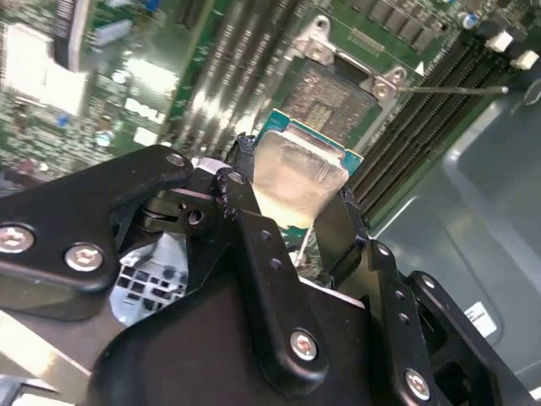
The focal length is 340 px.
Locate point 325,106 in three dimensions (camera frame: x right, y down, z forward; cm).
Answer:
(3.6, -5.9, 21.1)

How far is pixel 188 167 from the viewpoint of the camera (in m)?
0.11

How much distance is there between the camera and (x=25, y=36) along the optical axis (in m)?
0.19

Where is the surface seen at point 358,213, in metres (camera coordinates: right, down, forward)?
(0.037, 0.005, 0.140)

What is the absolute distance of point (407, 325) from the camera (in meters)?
0.08

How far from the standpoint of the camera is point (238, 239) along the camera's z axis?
8.4cm

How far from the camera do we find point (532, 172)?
173 millimetres

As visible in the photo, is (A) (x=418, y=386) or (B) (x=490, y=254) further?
(B) (x=490, y=254)

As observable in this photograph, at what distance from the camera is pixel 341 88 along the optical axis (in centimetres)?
20.4

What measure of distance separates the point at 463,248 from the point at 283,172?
0.395 feet

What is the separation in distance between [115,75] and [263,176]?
129mm

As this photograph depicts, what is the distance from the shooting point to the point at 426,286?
10.9 cm

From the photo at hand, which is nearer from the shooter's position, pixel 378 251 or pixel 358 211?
pixel 378 251

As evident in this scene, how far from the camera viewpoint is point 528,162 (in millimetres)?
177

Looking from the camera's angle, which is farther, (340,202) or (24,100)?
(24,100)

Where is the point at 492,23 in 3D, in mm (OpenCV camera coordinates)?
(115, -91, 170)

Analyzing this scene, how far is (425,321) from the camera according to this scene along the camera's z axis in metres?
0.10

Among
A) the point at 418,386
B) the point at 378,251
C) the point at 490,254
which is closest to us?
the point at 418,386

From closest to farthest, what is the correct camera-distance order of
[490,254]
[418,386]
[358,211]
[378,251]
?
1. [418,386]
2. [378,251]
3. [358,211]
4. [490,254]

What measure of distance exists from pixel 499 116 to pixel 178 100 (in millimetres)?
196

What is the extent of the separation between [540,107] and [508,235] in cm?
7.7

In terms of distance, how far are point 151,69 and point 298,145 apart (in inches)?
4.76

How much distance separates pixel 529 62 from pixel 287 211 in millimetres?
157
